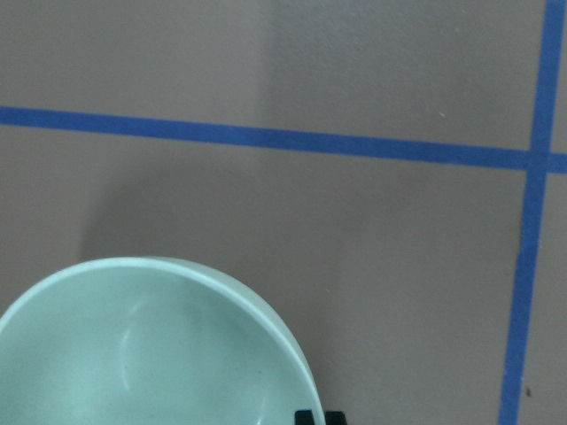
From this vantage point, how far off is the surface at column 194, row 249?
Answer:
22.4 cm.
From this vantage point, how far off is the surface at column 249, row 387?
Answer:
19.6 cm.
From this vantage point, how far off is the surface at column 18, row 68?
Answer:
22.5 cm.
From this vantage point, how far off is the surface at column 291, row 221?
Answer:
21.9 cm.
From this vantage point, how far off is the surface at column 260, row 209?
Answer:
22.0 cm.
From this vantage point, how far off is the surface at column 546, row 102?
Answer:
20.4 cm.
